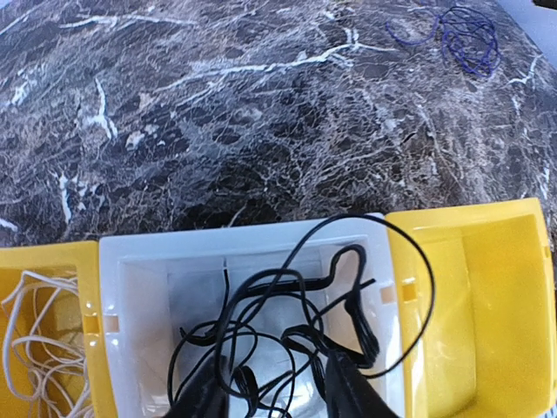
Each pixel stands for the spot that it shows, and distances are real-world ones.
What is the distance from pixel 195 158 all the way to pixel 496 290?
9.23 inches

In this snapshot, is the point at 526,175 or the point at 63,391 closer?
the point at 63,391

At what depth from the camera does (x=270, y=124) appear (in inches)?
8.48

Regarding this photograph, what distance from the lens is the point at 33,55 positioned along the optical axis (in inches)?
8.68

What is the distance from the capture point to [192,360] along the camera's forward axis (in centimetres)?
16.5

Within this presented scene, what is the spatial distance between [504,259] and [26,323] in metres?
0.338

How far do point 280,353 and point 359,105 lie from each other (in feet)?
0.639

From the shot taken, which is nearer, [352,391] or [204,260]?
[352,391]

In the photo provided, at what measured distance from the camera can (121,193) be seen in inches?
7.59

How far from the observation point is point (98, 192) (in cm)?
19.1

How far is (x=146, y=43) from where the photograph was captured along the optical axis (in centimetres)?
22.9

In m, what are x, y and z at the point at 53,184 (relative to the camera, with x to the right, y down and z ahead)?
(-0.169, -0.020, 0.189)

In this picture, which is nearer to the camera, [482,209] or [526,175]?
[482,209]

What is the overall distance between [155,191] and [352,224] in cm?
13.8

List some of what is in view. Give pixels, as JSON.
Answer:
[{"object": "binned black cable", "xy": [278, 280]}]

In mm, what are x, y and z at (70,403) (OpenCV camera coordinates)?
(-138, 133, 143)

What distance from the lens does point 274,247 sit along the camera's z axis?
4.47 inches

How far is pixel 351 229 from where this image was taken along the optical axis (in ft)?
0.387
